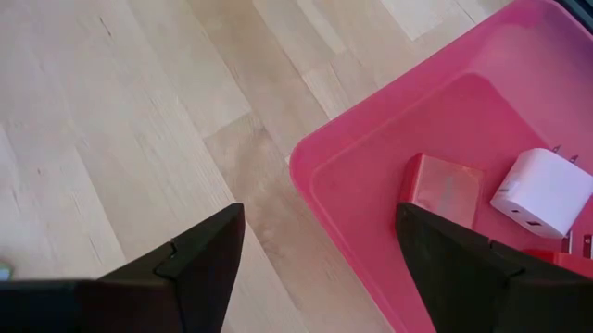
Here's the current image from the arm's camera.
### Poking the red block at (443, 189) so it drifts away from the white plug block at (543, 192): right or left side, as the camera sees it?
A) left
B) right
B

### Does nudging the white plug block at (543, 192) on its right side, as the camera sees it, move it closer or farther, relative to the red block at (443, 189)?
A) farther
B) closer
B

